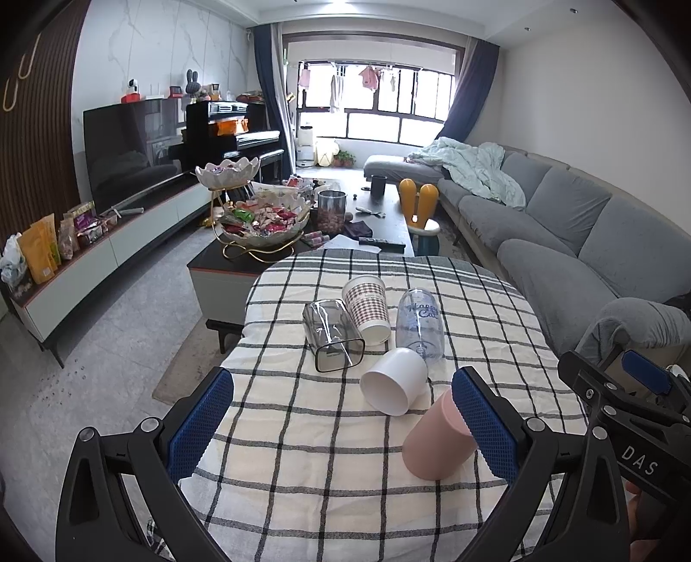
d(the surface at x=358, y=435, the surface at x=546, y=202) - 198.2 cm.
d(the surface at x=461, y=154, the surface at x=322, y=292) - 252.8 cm.
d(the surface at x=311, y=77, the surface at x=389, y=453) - 488.6 cm.
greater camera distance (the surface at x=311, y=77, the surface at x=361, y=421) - The surface at x=311, y=77.
